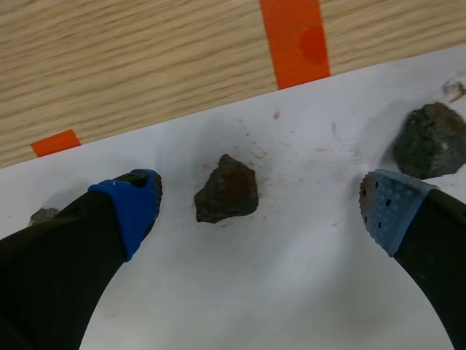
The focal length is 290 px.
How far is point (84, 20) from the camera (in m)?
0.101
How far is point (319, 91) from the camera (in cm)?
10.8
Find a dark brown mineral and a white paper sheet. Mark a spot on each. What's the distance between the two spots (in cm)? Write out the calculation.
Dark brown mineral: pixel (228, 195), depth ≈ 10.7 cm
White paper sheet: pixel (290, 276), depth ≈ 13.9 cm
Difference in the image plane ≈ 5.1 cm
Depth difference = 13.9 − 10.7 = 3.2 cm
Distance = √(difference in the image plane² + depth difference²) = √(5.1² + 3.2²) = 6.0 cm
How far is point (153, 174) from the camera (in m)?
0.113
